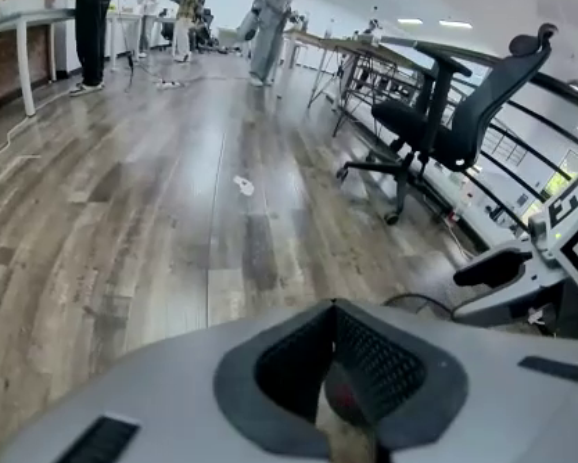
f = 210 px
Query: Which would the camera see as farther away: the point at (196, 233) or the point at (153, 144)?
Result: The point at (153, 144)
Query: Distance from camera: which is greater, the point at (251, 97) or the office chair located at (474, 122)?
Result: The point at (251, 97)
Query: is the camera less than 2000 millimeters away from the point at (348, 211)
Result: Yep
